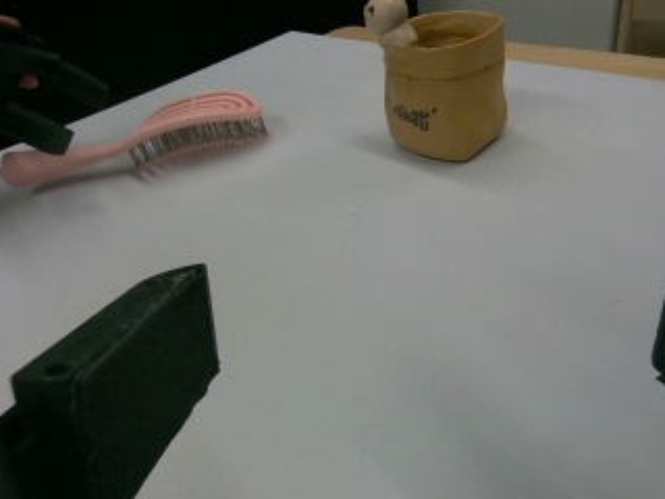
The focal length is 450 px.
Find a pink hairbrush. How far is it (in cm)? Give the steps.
Position in the image: (213, 119)
Edge pixels: (0, 171), (260, 109)
Span in pixels = √((260 - 0)² + (171 - 109)²) = 267 px
Real span ≈ 22.1 cm
Depth = focal length × real span / span in pixels = 450 × 22.1 / 267 = 37.2 cm
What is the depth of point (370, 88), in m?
0.438
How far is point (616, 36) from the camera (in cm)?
128.0
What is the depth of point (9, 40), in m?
0.359
